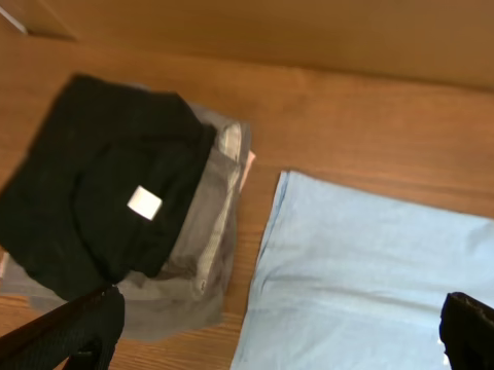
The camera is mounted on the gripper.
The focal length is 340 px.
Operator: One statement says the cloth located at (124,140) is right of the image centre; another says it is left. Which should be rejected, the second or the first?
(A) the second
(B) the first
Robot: (B)
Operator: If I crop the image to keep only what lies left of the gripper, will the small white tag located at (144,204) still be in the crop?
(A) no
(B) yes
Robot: (B)
